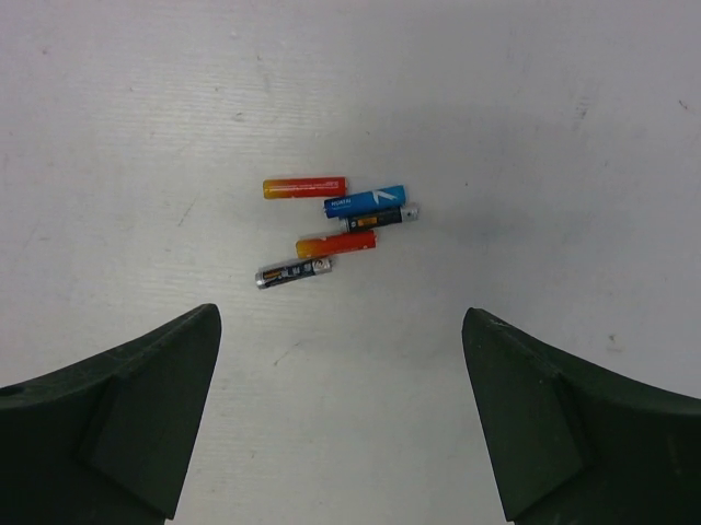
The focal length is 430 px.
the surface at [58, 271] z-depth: 25 centimeters
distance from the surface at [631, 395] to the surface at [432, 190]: 18 centimeters
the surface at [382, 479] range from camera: 29 centimeters
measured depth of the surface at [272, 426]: 28 centimeters
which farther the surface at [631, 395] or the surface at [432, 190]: The surface at [432, 190]
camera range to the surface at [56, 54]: 22 centimeters
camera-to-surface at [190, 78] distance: 22 centimeters
